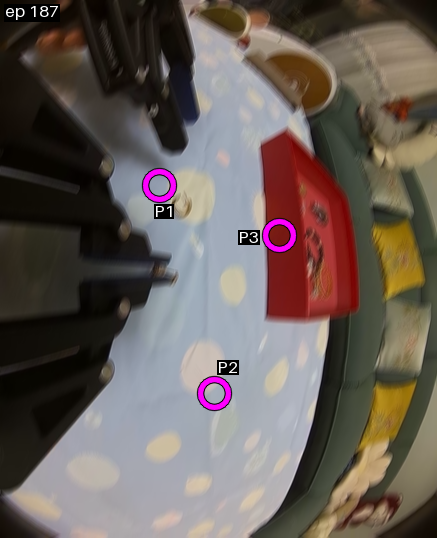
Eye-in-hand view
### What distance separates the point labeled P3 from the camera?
I'd estimate 8.5 inches.

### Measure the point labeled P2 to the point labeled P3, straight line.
Best guess: 6.8 inches.

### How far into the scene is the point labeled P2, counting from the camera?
It's 6.4 inches away.

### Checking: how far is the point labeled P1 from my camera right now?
The point labeled P1 sits about 6.1 inches away.

